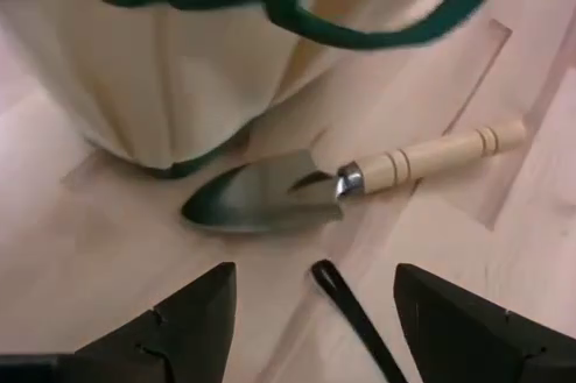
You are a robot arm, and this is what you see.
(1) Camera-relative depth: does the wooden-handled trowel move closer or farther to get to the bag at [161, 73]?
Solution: closer
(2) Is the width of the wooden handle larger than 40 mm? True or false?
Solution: False.
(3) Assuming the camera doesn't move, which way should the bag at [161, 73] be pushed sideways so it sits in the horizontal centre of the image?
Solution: right
